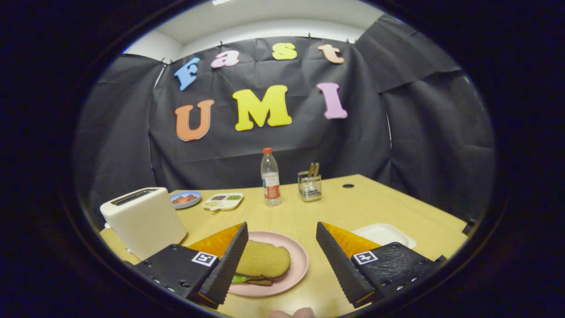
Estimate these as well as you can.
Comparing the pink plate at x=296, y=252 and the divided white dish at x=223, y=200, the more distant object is the divided white dish.
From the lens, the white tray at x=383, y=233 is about 0.215 m away.
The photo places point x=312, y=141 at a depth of 0.883 m.
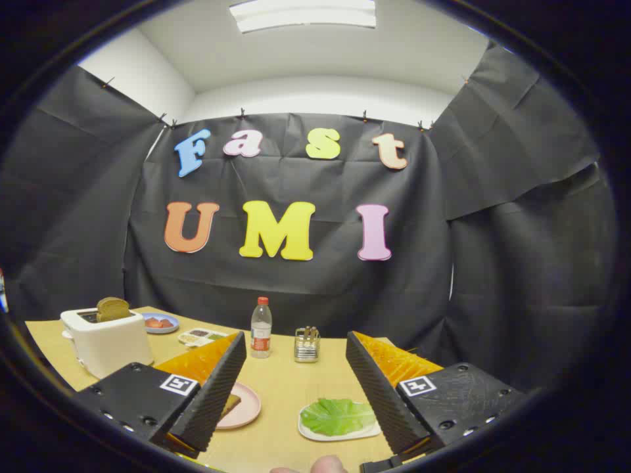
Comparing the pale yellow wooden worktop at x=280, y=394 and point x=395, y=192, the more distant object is point x=395, y=192.
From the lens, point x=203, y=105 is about 1.332 m away.
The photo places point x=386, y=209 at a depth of 1.029 m.
